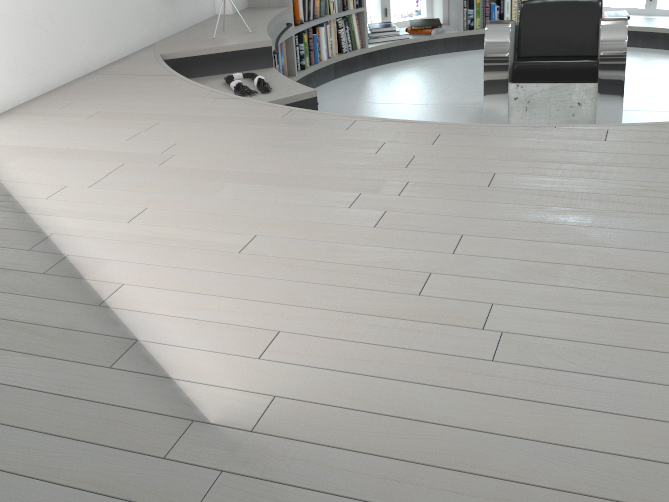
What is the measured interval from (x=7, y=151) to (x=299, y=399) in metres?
2.32

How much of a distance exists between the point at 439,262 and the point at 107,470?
113cm

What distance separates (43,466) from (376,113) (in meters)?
4.71

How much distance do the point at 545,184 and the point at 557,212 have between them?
234 mm

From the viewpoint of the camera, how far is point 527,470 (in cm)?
171

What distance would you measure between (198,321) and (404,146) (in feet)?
4.67

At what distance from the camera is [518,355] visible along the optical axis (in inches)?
81.4

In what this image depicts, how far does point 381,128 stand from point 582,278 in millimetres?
1461

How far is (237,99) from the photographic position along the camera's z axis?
4.21 m

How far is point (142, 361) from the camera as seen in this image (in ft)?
6.98

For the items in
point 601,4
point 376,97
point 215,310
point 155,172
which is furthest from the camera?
point 376,97

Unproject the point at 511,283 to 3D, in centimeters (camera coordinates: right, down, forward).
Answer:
(46, 8, 238)

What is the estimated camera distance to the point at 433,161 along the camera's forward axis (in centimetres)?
325

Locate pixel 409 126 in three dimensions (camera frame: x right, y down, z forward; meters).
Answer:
(0.31, -0.51, 3.65)

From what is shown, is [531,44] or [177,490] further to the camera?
[531,44]

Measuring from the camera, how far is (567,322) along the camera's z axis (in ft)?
7.18

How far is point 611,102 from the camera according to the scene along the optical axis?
5405 mm

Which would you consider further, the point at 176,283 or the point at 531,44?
the point at 531,44

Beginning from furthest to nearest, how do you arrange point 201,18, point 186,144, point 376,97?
point 376,97 → point 201,18 → point 186,144

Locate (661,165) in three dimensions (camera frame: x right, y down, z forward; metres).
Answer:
(1.10, -0.29, 3.08)

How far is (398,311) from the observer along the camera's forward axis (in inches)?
89.8

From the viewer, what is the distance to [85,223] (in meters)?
2.93

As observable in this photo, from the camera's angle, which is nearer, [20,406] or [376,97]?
[20,406]
